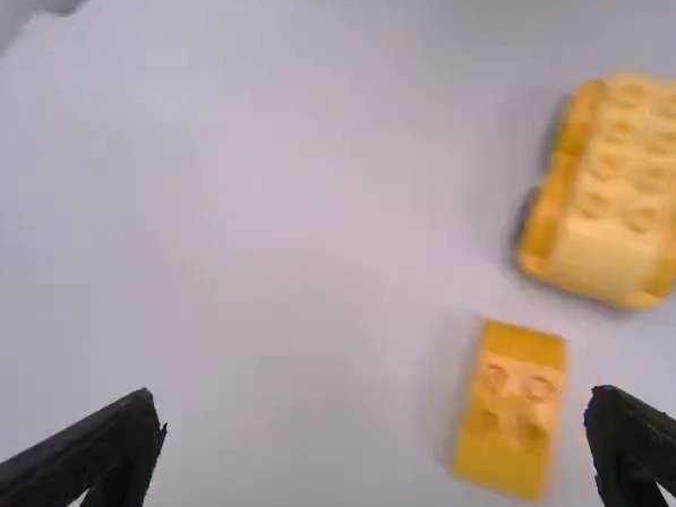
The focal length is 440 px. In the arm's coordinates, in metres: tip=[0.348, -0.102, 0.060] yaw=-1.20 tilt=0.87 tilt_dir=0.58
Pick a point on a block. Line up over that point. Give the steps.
Block: pixel (510, 423)
Spot straight below the gripper: (431, 421)
Error right in the image ≈ 0.030 m
Error up in the image ≈ -0.002 m
Image right, in the arm's axes = (cos(yaw), sin(yaw)) = (cos(-1.20), sin(-1.20)) = (0.362, -0.932)
Image up, in the arm's axes = (-sin(yaw), cos(yaw)) = (0.932, 0.362)
Move = error right × image right + error up × image up = 0.030 × (0.362, -0.932) + (-0.002) × (0.932, 0.362) = (0.009, -0.029) m
Target = tip + move = (0.348, -0.102) + (0.009, -0.029) = (0.357, -0.131) m
Distance to move = √(0.009² + (-0.029)²) = 0.030 m
Lined up already (within 0.02 m)? 0.030 ≥ 0.02, so no
